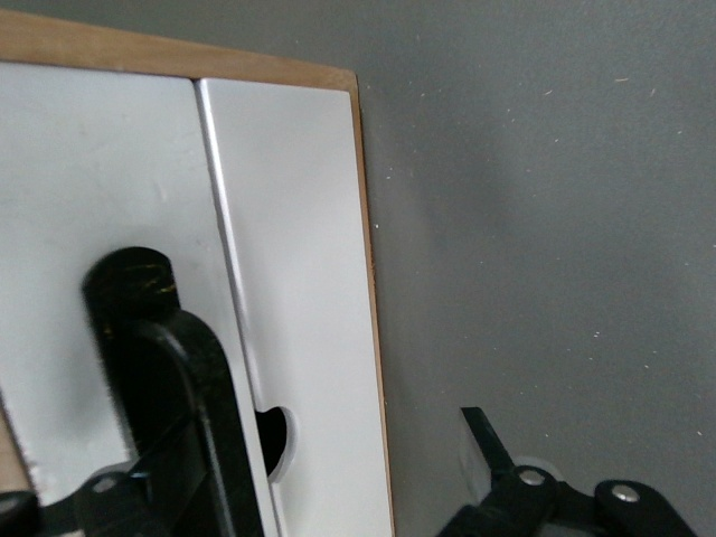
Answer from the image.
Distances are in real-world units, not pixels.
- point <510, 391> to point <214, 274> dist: 19 centimeters
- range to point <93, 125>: 13 centimeters
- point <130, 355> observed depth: 14 centimeters
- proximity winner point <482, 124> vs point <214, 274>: Point <214, 274>
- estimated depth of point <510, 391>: 26 centimeters
